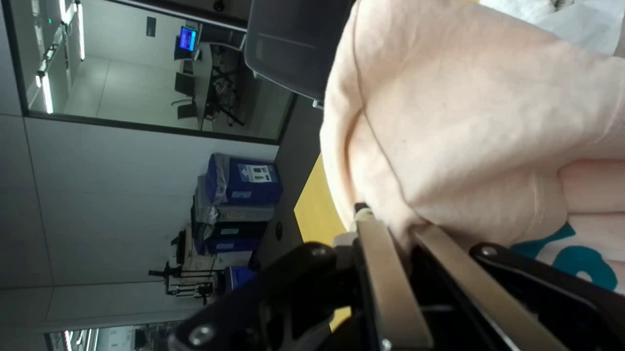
Input: please estimate depth for the point at [311, 36]
a) 50.5 centimetres
b) 94.9 centimetres
Output: b
Input: In terms of distance to the camera, which is greater: the point at [512, 302] or the point at [350, 65]?
a) the point at [350, 65]
b) the point at [512, 302]
Output: a
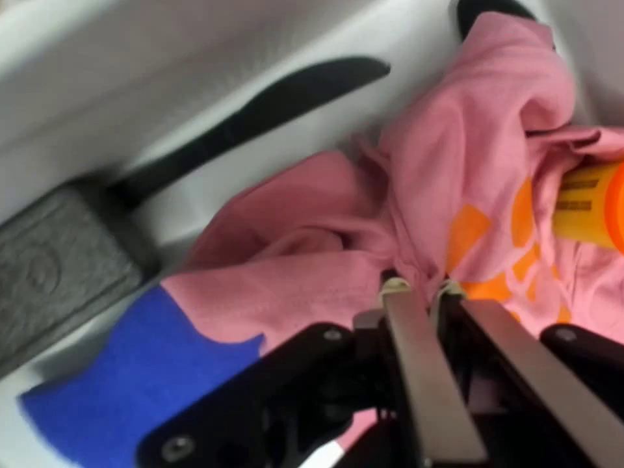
Input: please estimate depth for the point at [50, 372]
a) 50.2 centimetres
b) 25.0 centimetres
Output: b
Input: In terms of distance to the camera, which is greater: the point at [204, 446] or the yellow tub at [584, 201]?
a) the point at [204, 446]
b) the yellow tub at [584, 201]
Output: b
